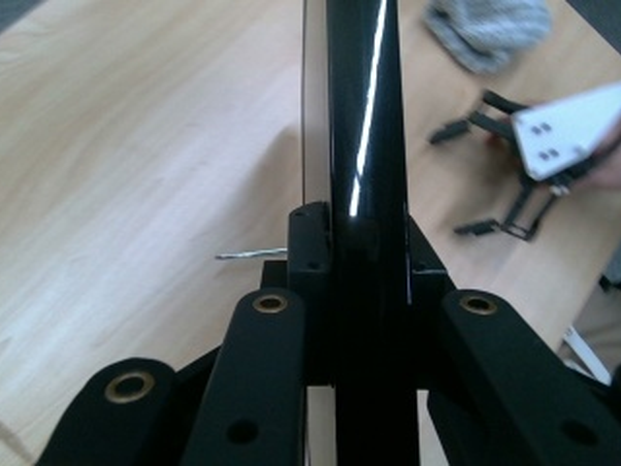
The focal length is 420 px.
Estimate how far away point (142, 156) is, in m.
0.380
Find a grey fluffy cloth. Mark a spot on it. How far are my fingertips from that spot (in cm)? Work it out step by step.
Where the fingertips would meet: pixel (342, 240), depth ≈ 11.2 cm
Grey fluffy cloth: pixel (486, 30), depth ≈ 43.1 cm
Forward = object depth - fingertip depth = 43.1 - 11.2 = 31.9 cm
Right of the fingertips ≈ 17.7 cm
Down from the fingertips ≈ -21.1 cm
Total distance = √(forward² + right² + down²) = √(31.9² + 17.7² + (-21.1)²) = 42.1 cm
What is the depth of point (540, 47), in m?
0.496
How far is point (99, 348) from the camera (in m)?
0.349
